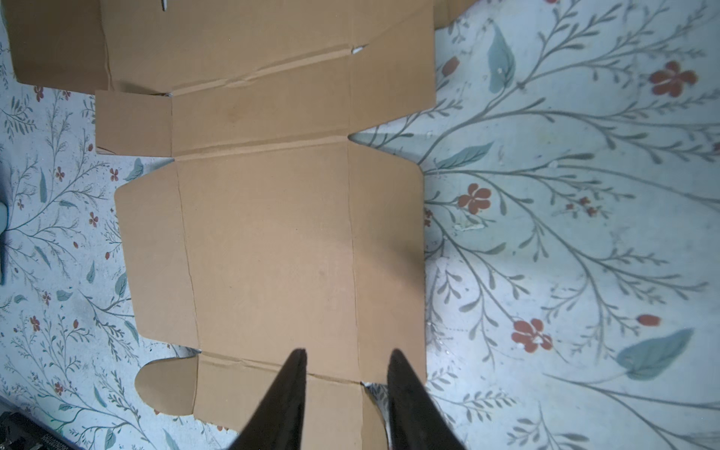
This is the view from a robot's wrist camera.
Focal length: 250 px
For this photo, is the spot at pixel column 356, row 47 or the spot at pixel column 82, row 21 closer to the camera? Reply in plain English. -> Between the spot at pixel column 356, row 47 and the spot at pixel column 82, row 21, the one closer to the camera is the spot at pixel column 356, row 47.
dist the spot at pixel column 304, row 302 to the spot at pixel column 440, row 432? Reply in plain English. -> The estimated distance from the spot at pixel column 440, row 432 to the spot at pixel column 304, row 302 is 131 mm.
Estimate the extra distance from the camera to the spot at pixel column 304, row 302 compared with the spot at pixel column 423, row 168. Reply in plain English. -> The additional distance from the camera to the spot at pixel column 304, row 302, beyond the spot at pixel column 423, row 168, is 34 mm.
